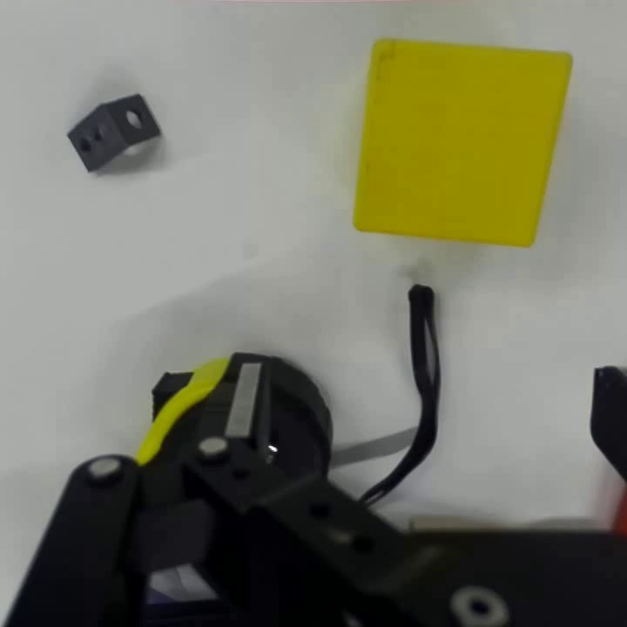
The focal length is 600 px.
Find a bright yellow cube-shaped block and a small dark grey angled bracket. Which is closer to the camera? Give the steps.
Bright yellow cube-shaped block: pixel (462, 142), depth ≈ 15.4 cm
Small dark grey angled bracket: pixel (114, 132), depth ≈ 19.8 cm
Compare the depths: 15.4 < 19.8
Answer: bright yellow cube-shaped block
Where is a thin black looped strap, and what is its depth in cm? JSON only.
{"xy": [428, 418], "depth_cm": 22.9}
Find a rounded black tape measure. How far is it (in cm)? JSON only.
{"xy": [299, 400], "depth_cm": 21.4}
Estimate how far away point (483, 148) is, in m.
0.154
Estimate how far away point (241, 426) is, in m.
0.126
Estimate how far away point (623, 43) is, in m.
0.187
